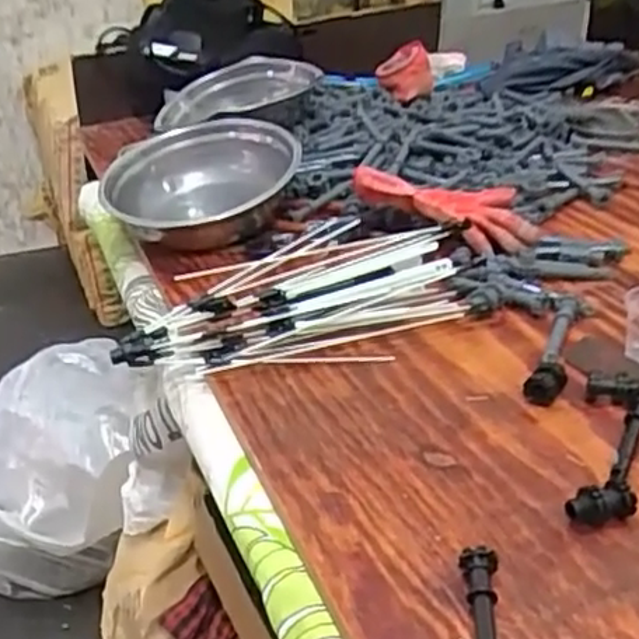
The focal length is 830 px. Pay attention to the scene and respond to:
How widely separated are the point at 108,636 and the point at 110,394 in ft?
1.326

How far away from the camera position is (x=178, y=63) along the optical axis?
1316 mm

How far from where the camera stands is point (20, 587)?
148.4 cm

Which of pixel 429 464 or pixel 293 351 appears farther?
pixel 293 351

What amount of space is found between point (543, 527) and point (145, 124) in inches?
44.39

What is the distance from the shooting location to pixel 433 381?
686mm

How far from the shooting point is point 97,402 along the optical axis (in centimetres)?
131.4

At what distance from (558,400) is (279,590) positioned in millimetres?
269

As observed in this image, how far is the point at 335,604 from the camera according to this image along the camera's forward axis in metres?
0.472

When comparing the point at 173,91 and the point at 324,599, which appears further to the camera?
the point at 173,91

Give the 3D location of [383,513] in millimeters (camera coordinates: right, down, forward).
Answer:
(40, 126, 537)

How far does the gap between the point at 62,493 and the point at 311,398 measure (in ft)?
2.707

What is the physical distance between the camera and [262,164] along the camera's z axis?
1047 mm

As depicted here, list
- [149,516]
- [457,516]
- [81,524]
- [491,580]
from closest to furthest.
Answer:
[491,580] < [457,516] < [149,516] < [81,524]

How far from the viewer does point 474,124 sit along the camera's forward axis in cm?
115.9

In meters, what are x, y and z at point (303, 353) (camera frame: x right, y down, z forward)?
(-0.015, 0.031, 0.720)

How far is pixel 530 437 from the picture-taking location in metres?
0.616

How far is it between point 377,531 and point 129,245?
0.624m

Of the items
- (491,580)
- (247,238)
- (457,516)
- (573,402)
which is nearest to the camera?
(491,580)

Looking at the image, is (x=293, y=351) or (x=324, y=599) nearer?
(x=324, y=599)

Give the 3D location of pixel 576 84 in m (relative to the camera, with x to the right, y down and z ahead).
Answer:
(0.408, -0.374, 1.472)

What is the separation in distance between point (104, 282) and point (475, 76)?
1381mm

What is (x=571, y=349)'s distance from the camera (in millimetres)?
715
